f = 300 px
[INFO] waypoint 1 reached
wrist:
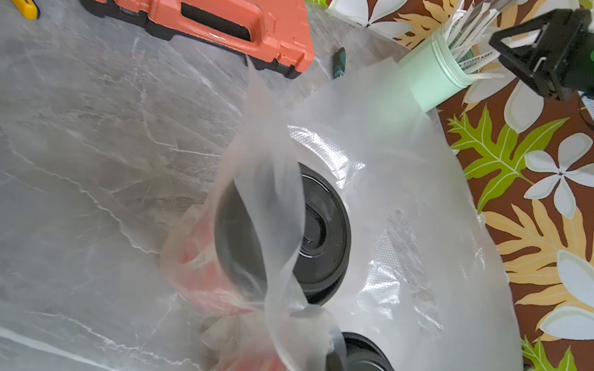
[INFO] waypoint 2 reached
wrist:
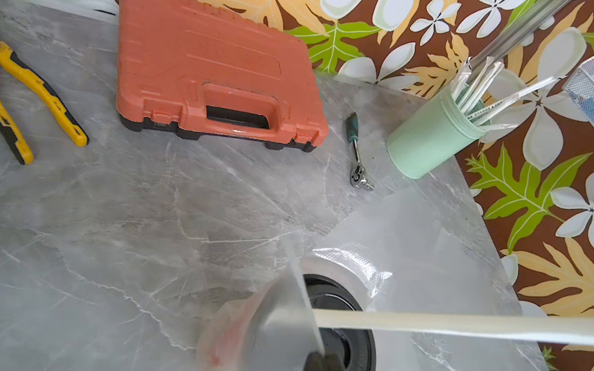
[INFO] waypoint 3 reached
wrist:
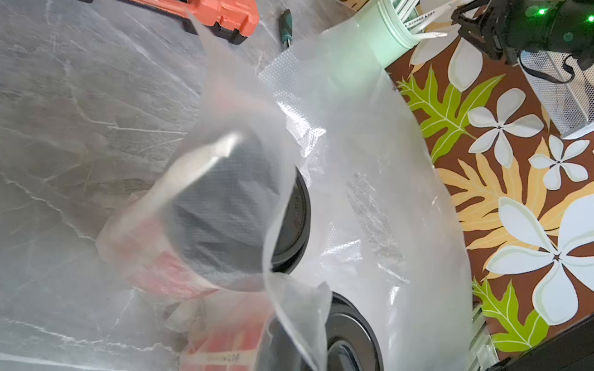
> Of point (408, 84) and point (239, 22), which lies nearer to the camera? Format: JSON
{"value": "point (239, 22)"}
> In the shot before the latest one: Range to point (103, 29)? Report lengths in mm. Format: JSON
{"value_mm": 426}
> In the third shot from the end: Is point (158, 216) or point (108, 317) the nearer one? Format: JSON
{"value": "point (108, 317)"}
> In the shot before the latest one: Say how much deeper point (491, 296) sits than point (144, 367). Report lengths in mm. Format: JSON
{"value_mm": 277}
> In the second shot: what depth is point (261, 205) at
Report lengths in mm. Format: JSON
{"value_mm": 417}
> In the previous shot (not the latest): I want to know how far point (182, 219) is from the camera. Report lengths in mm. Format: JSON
{"value_mm": 360}
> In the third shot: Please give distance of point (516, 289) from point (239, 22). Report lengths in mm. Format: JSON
{"value_mm": 726}
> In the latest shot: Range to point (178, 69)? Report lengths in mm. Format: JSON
{"value_mm": 385}
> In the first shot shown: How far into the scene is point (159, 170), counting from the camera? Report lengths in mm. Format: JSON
{"value_mm": 327}
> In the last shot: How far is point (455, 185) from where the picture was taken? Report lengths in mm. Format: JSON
{"value_mm": 710}
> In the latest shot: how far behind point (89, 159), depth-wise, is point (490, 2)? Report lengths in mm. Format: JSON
{"value_mm": 118}
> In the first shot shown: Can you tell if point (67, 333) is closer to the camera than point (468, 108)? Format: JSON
{"value": true}
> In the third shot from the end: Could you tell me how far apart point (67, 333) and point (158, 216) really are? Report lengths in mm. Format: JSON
{"value_mm": 110}
